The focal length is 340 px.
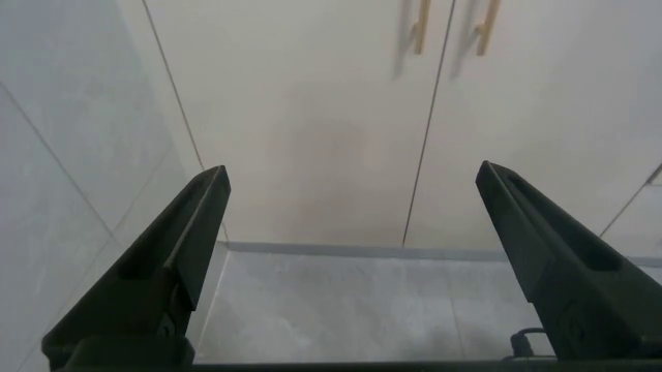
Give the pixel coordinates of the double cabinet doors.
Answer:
[434, 124]

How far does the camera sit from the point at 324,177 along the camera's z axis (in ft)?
1.981

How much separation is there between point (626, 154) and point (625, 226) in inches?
8.12

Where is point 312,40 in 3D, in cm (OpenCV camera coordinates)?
(-2.1, -19.5, 43.8)

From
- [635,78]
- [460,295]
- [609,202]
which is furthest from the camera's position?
[460,295]

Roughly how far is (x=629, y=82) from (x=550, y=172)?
0.169 m

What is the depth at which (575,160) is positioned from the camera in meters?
0.558

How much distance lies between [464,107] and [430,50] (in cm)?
10.8

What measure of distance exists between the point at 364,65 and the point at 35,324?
0.487 m

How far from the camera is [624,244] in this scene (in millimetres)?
702

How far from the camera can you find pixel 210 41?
0.447 m

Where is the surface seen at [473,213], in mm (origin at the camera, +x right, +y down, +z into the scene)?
(281, 46, 656)

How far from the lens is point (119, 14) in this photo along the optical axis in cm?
43.3

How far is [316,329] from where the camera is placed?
721 millimetres

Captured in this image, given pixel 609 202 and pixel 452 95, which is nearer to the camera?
pixel 452 95

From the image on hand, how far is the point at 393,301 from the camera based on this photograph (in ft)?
2.528

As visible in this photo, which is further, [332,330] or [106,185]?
[332,330]

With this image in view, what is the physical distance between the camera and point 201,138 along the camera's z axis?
22.08 inches
